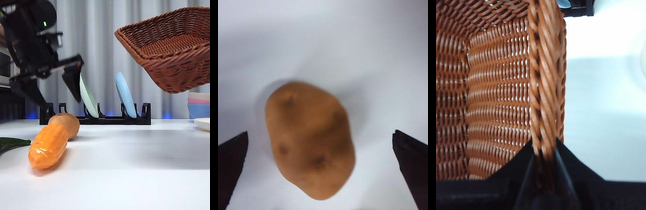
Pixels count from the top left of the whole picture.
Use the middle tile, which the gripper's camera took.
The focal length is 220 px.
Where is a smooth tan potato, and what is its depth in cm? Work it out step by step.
Pixel: (308, 139)
Edge pixels: (298, 81), (323, 199)
Span in the image = √((323 - 298)² + (199 - 81)²) = 121 px
Real span ≈ 9.3 cm
Distance = focal length × real span / span in the image = 220 × 9.3 / 121 = 16.9 cm
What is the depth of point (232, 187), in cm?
9.0
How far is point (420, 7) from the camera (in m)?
0.257
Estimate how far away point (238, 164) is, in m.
0.094
